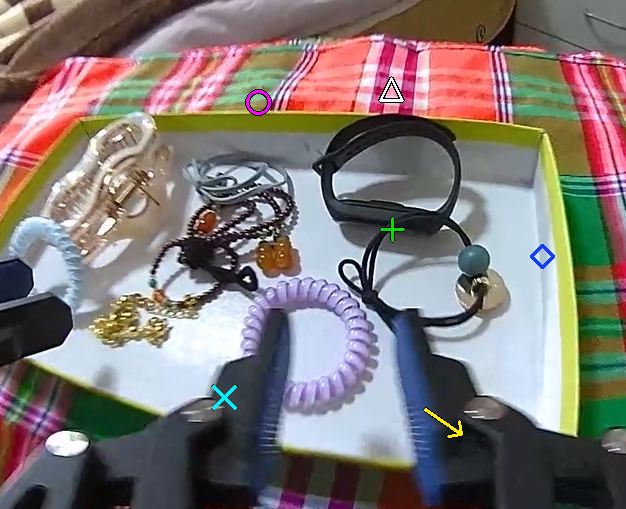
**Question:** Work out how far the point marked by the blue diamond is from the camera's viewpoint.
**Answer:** roughly 177 mm

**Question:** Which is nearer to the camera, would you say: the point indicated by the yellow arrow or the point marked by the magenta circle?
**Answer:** the point indicated by the yellow arrow

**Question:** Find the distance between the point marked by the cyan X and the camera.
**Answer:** roughly 87 mm

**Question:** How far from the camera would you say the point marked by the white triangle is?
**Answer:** roughly 255 mm

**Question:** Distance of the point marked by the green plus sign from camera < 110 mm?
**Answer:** nope

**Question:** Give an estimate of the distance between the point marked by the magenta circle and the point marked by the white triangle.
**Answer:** roughly 81 mm

